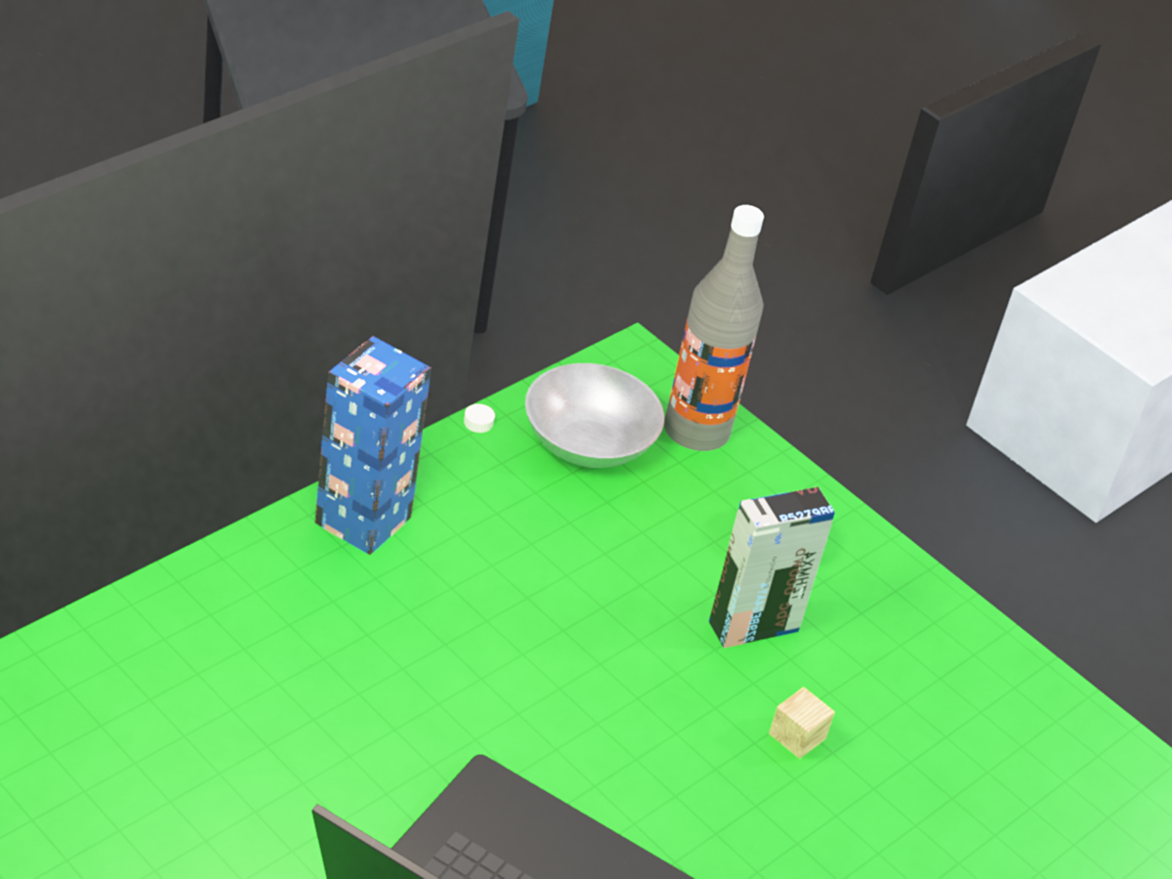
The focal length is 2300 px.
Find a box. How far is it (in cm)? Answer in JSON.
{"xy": [371, 444], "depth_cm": 226.2}
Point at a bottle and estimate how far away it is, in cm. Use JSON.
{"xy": [718, 343], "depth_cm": 244.3}
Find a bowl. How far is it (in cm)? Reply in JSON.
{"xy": [594, 414], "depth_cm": 255.9}
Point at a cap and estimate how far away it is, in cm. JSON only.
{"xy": [479, 418], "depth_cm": 251.6}
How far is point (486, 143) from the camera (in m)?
2.756
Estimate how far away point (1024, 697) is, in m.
2.345
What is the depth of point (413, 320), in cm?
286.8
